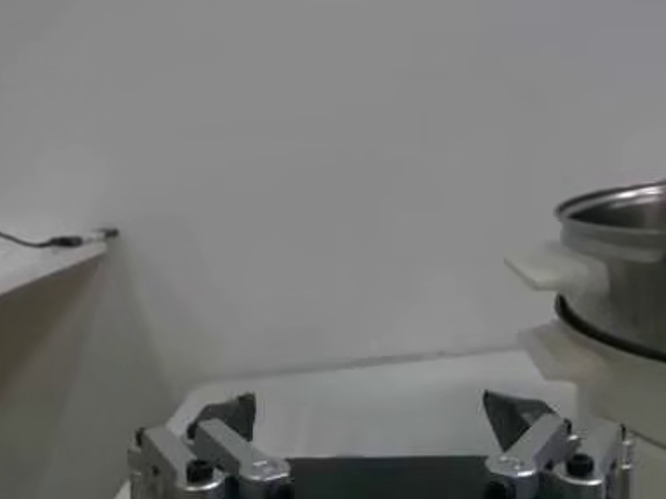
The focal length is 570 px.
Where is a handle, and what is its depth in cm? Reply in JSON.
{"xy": [555, 269], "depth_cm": 35.2}
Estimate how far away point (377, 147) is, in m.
0.711
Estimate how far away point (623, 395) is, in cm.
33.7
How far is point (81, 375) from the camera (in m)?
0.792
